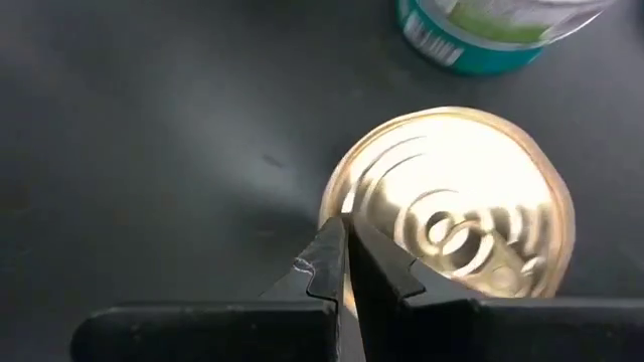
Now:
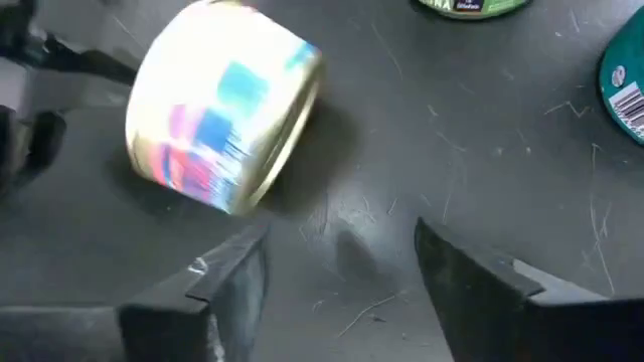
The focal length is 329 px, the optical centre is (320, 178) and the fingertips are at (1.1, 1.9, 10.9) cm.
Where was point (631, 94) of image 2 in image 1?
[415, 22]
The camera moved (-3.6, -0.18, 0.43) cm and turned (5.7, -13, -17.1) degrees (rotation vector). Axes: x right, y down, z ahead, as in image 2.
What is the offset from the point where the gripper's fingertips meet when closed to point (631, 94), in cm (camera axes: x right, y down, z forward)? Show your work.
Match in image 1: (415, 22)
Lens distortion: small
With the camera's turn undone = (415, 22) rotated by (-5.7, 13, 17.1) degrees = (538, 93)
Shift in x = 538 - 631 = -93 px
Pixels from centre = 538 - 320 = 218 px
Depth = (focal length * move right - pixels from centre * move ahead) / shift = (329 * (-3.6) - 218 * 0.43) / (-93) = (-1184.4 - 93.74) / (-93) = -1278.14 / (-93) = 13.7 cm
Right of the camera = (x - centre x) * depth / focal length = (631 - 320) * 13.7 / 329 = 13.0 cm
Down from the camera = (y - centre y) * depth / focal length = (94 - 178) * 13.7 / 329 = -3.5 cm
From the fingertips = (right, down, depth) - fingertips = (13.0, -3.5, 13.7) - (1.1, 1.9, 10.9) = (11.9, -5.4, 2.8) cm
If I closed now, would that point be between the fingertips? no
